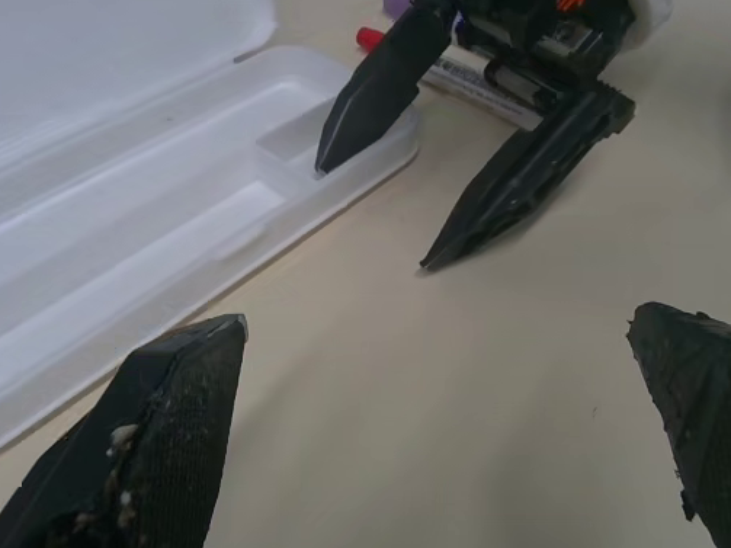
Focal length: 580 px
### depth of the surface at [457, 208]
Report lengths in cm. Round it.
The depth is 19 centimeters.

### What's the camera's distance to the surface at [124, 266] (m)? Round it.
The camera is 0.21 meters from the surface at [124, 266].

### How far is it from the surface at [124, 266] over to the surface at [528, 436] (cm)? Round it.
About 15 centimeters apart.

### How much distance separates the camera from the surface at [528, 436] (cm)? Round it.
15 centimeters from the camera.

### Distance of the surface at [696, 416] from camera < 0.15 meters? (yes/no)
yes

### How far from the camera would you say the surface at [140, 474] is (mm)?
The camera is 63 millimeters from the surface at [140, 474].

